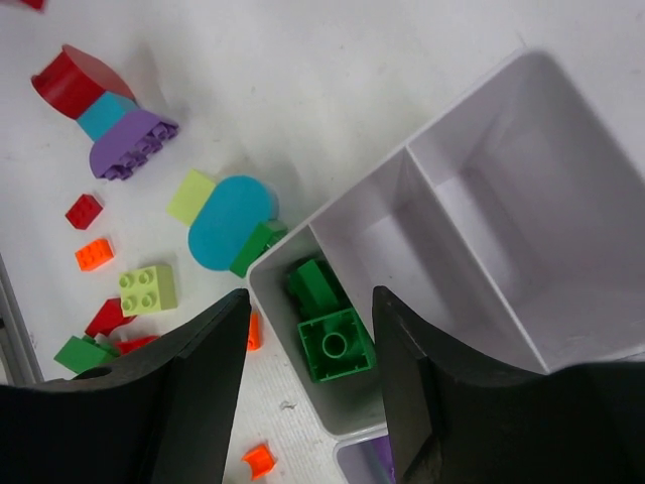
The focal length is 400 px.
Query: After a 40 mm push forward along its pointing axis, is the end effector still shy of the cyan oval plate at (240,202)?
1: Yes
2: No
Result: 1
Query: fingers to the purple brick at (124,148) how far
1: 200 mm
2: 125 mm
Result: 1
Query: How far forward along the tool axis does the white divided tray at (500,222) sit relative to the gripper's fingertips?
1: 81 mm
2: 47 mm
3: 27 mm
Result: 1
Query: What's the along-axis gap between the gripper tips and the green brick at (337,342)?
1: 15 mm
2: 102 mm
3: 53 mm
4: 28 mm
Result: 1
Query: Would the gripper have to move left or right to meet the white divided tray at (500,222)?
1: right
2: left
Result: 1
